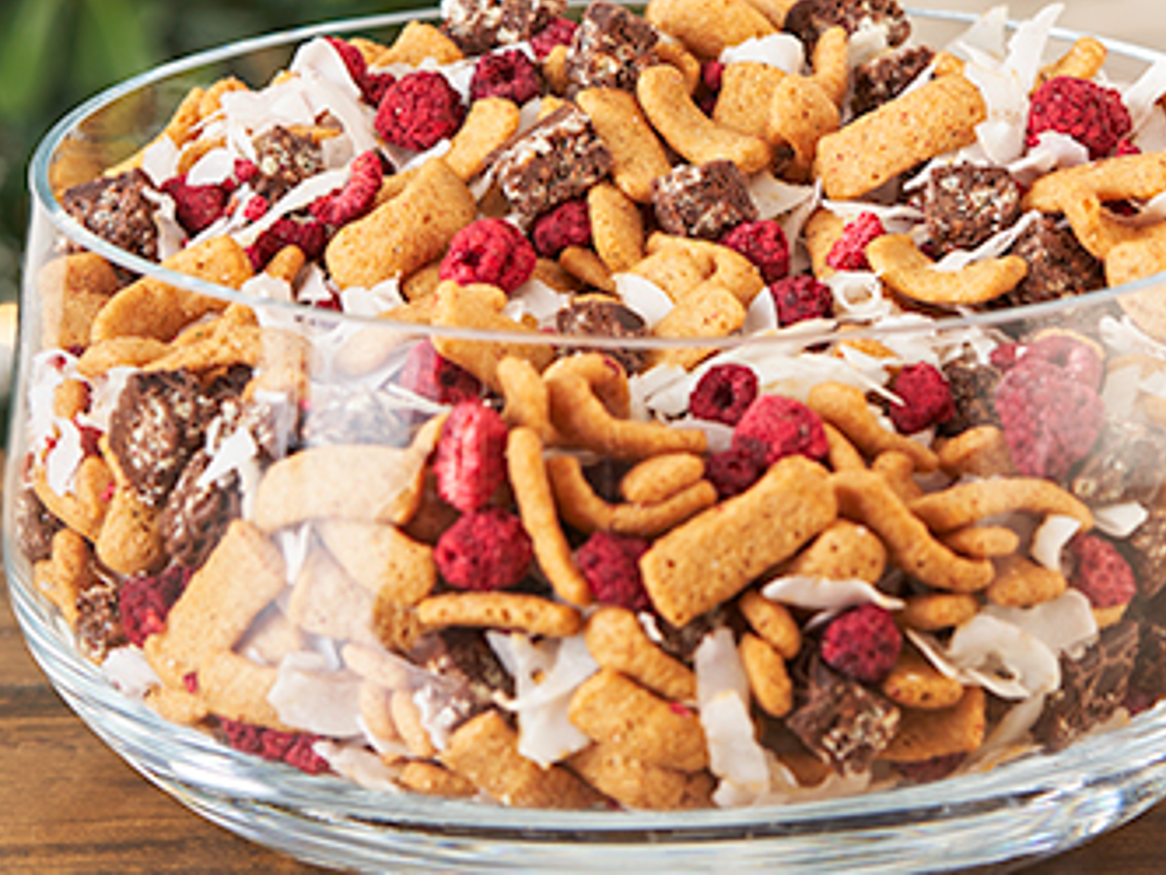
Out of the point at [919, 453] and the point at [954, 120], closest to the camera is the point at [919, 453].
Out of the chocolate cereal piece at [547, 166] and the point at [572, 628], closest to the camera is the point at [572, 628].
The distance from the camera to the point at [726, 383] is 478 mm.
